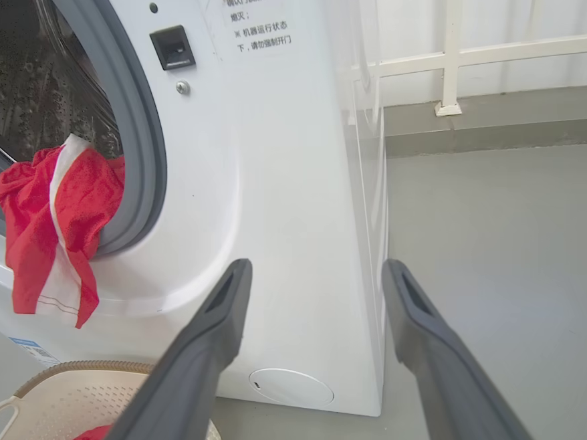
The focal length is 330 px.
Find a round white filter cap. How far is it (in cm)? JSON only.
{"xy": [291, 386], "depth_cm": 38.2}
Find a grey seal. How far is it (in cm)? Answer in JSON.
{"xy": [136, 143], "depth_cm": 22.8}
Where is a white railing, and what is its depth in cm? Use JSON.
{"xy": [450, 49], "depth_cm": 77.9}
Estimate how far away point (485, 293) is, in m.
0.523
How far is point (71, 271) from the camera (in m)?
0.301
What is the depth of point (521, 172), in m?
0.740
